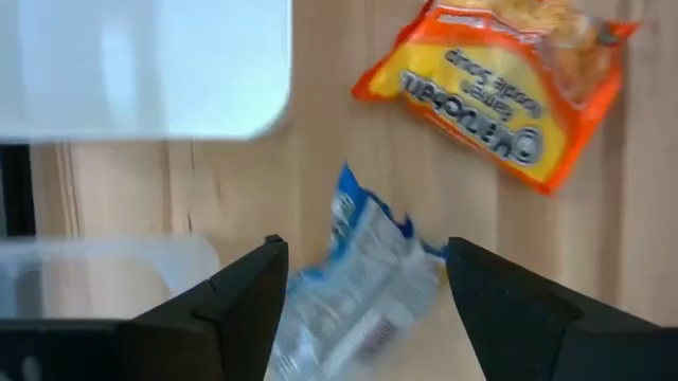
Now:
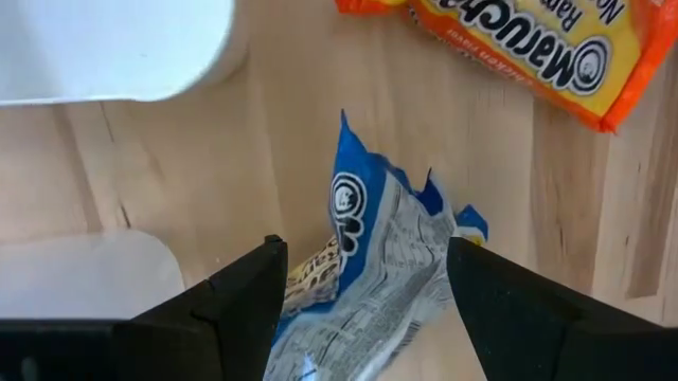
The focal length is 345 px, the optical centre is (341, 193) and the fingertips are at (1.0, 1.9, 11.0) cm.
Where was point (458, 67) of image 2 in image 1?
[437, 141]
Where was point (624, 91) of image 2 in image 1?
[557, 166]
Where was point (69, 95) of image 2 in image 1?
[173, 133]
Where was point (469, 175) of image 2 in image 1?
[445, 222]
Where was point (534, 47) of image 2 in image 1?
[482, 129]
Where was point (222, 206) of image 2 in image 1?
[259, 225]
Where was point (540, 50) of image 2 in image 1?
[486, 131]
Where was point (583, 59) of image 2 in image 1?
[519, 140]
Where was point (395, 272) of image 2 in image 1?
[372, 269]
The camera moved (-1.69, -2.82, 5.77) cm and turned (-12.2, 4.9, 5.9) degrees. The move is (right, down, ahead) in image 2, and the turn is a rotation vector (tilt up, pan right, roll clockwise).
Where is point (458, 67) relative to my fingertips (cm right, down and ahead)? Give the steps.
In image 1: (437, 141)
Lens distortion: small
With the camera's turn undone = (437, 141) rotated by (12.2, -4.9, -5.9) degrees = (401, 55)
Shift in x = 401 - 458 = -57 px
Pixels from centre = 401 - 341 = 60 px
Depth = (focal length · move right - pixels from centre · move ahead) / shift = (345 · (-1.69) - 60 · 5.77) / (-57) = (-583.05 - 346.2) / (-57) = -929.25 / (-57) = 16.3 cm
Right of the camera = (x - centre x) · depth / focal length = (458 - 341) · 16.3 / 345 = 5.5 cm
Down from the camera = (y - centre y) · depth / focal length = (67 - 193) · 16.3 / 345 = -6.0 cm
Offset = (right, down, depth) - fingertips = (5.5, -6.0, 16.3) - (1.0, 1.9, 11.0) = (4.5, -7.9, 5.3) cm
Would the fingertips close on that exact spot? no
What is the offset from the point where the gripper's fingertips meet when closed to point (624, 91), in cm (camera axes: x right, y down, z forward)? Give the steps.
In image 1: (557, 166)
Lens distortion: small
With the camera's turn undone = (557, 166) rotated by (12.2, -4.9, -5.9) degrees = (519, 72)
Shift in x = 519 - 624 = -105 px
Pixels from centre = 519 - 341 = 178 px
Depth = (focal length · move right - pixels from centre · move ahead) / shift = (345 · (-1.69) - 178 · 5.77) / (-105) = (-583.05 - 1027.06) / (-105) = -1610.11 / (-105) = 15.3 cm
Right of the camera ≈ 12.8 cm
Down from the camera ≈ -4.6 cm
Offset = (right, down, depth) - fingertips = (12.8, -4.6, 15.3) - (1.0, 1.9, 11.0) = (11.8, -6.5, 4.3) cm
Would the fingertips close on that exact spot? no
